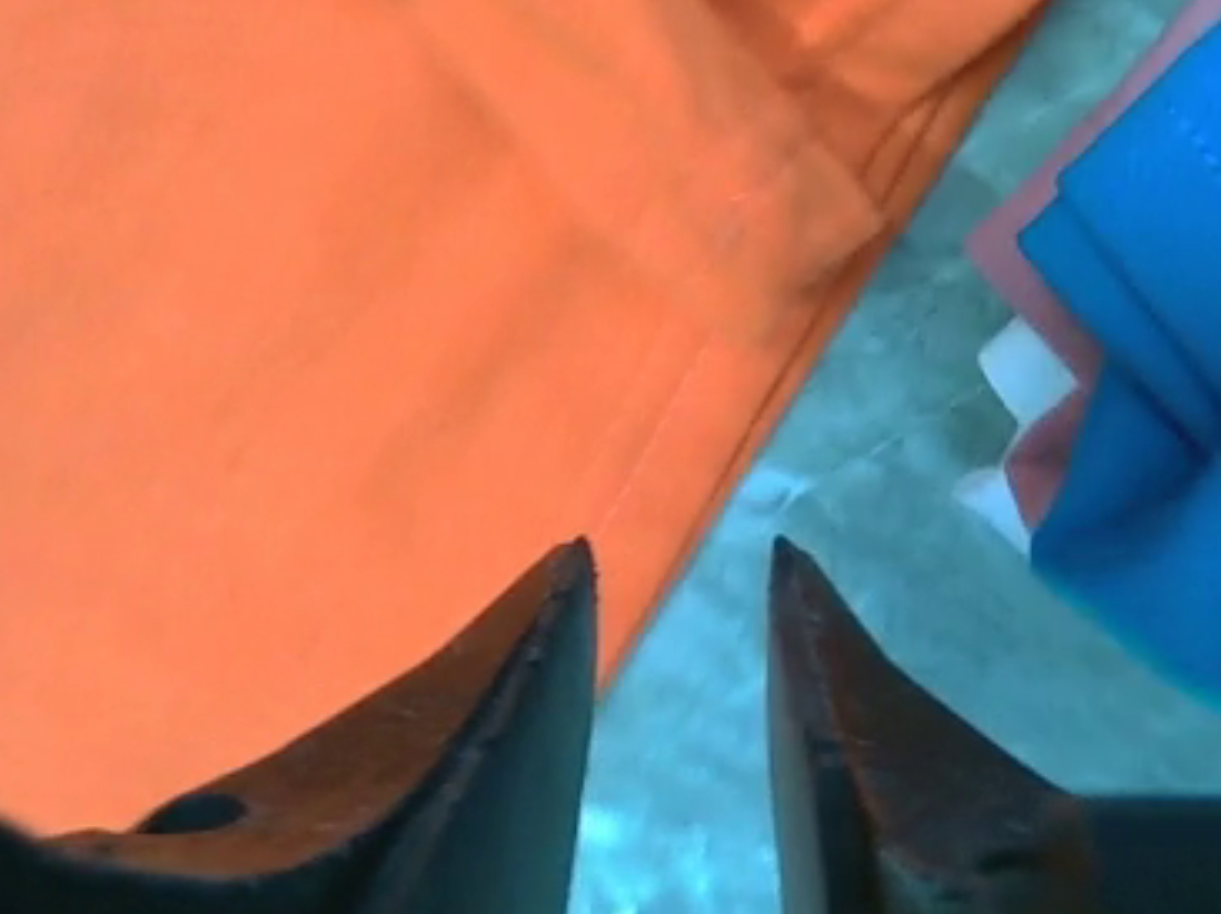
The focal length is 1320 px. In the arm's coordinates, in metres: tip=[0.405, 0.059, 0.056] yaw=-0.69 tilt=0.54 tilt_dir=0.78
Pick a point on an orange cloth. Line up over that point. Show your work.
Orange cloth: at (285, 111)
Where the gripper would land: (672, 444)
Offset right in the picture ≈ -0.050 m
Offset up in the picture ≈ 0.047 m
Picture right, in the arm's axes = (cos(yaw), sin(yaw)) = (cos(-0.69), sin(-0.69)) = (0.771, -0.637)
Picture up, in the arm's axes = (-sin(yaw), cos(yaw)) = (0.637, 0.771)
Move = offset right × picture right + offset up × picture up = -0.050 × (0.771, -0.637) + 0.047 × (0.637, 0.771) = (-0.009, 0.068) m
Target = tip + move = (0.405, 0.059) + (-0.009, 0.068) = (0.396, 0.127) m
Distance to move = √((-0.009)² + 0.068²) = 0.069 m
Already lined up (within 0.02 m)? 0.069 ≥ 0.02, so no
